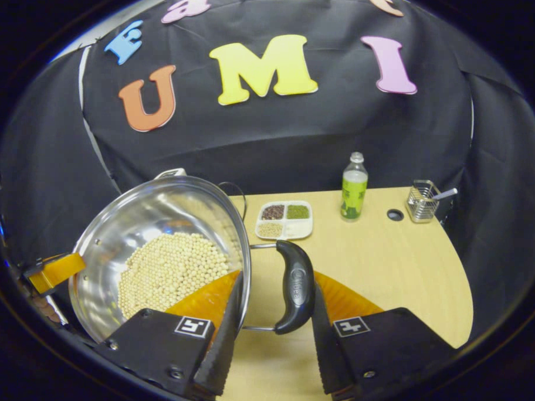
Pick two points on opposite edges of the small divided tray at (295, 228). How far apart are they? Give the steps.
Physical size ~ 16.2 cm
Opposite edges: (257, 220), (312, 220)
Size in the image = 312 - 257 = 55 px
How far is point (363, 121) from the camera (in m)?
0.580
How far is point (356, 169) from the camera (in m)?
0.417
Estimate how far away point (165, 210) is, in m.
0.238
